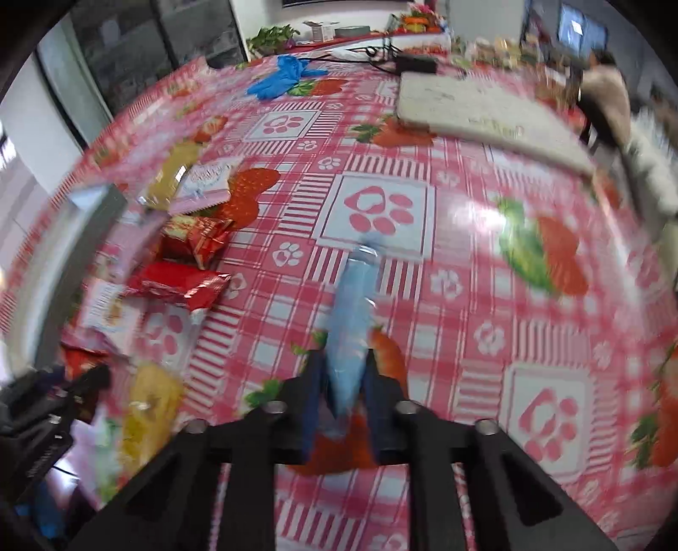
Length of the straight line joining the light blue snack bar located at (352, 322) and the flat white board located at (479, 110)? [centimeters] about 28.8 cm
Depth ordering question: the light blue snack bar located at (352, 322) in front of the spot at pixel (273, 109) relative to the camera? yes
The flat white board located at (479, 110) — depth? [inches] about 8.6 in
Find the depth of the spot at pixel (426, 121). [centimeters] about 20.7 cm
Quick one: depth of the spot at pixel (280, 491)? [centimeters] about 10.2 cm
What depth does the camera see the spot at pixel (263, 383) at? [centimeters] about 12.8 cm
